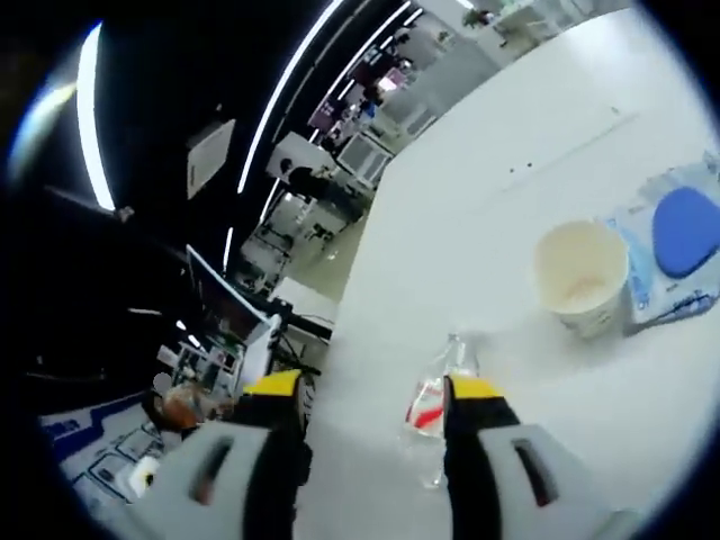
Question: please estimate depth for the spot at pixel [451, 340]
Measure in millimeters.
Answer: Its depth is about 214 mm.

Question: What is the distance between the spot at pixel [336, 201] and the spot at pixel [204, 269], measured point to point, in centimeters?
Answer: It comes to 319.8 cm.

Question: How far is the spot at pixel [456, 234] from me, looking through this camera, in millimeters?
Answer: Close to 352 mm.

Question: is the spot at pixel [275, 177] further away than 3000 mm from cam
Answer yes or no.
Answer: yes

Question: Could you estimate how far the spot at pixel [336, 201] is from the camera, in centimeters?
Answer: Maybe 340.8 cm.

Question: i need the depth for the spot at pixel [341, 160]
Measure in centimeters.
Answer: Its depth is about 244.2 cm.

